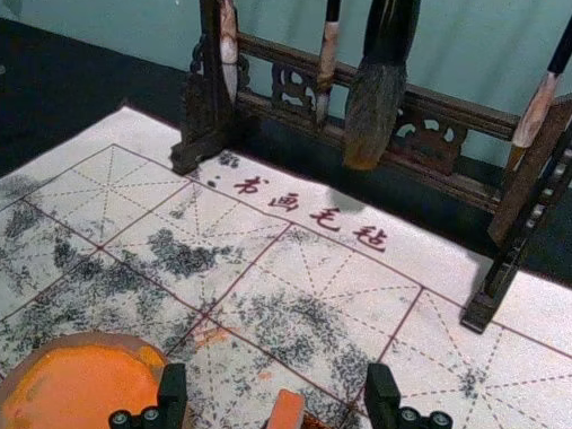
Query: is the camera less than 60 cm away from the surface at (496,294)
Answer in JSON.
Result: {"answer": true}
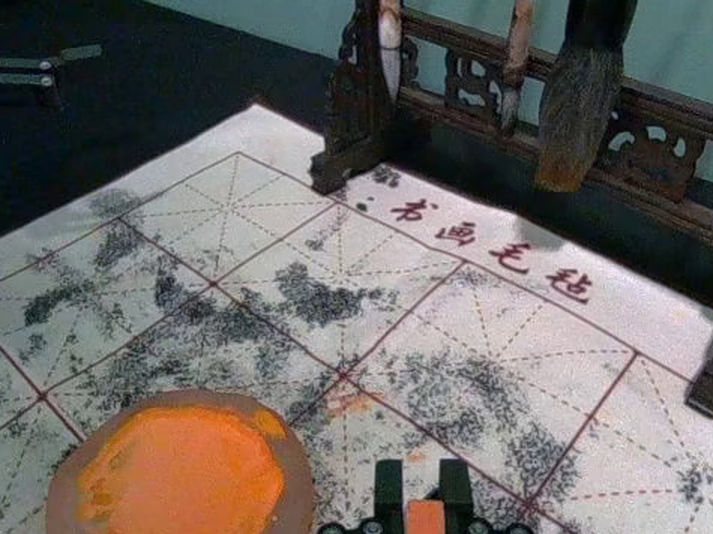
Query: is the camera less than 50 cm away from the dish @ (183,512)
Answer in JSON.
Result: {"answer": true}
